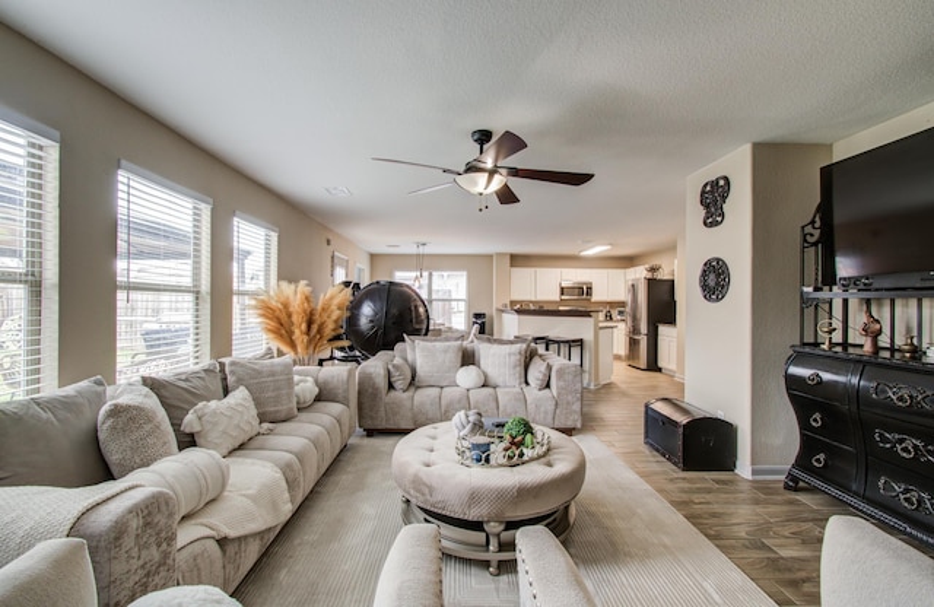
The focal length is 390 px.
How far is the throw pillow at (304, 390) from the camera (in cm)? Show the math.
Edges: (305, 375), (305, 408)
Real span ≈ 24.3 cm
Apparent span = 408 - 375 = 33 px
Distance = focal length × real span / apparent span = 390 × 24.3 / 33 = 287.2 cm
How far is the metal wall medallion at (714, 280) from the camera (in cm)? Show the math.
Edges: (714, 257), (714, 303)
Real span ≈ 37.2 cm
Apparent span = 303 - 257 = 46 px
Distance = focal length × real span / apparent span = 390 × 37.2 / 46 = 315.4 cm
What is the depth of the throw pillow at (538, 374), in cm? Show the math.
Edges: (538, 355), (538, 390)
Real span ≈ 32.9 cm
Apparent span = 390 - 355 = 35 px
Distance = focal length × real span / apparent span = 390 × 32.9 / 35 = 366.6 cm
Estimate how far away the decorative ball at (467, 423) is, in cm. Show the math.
Edges: (452, 423), (484, 423)
Real span ≈ 18.6 cm
Apparent span = 484 - 452 = 32 px
Distance = focal length × real span / apparent span = 390 × 18.6 / 32 = 226.7 cm
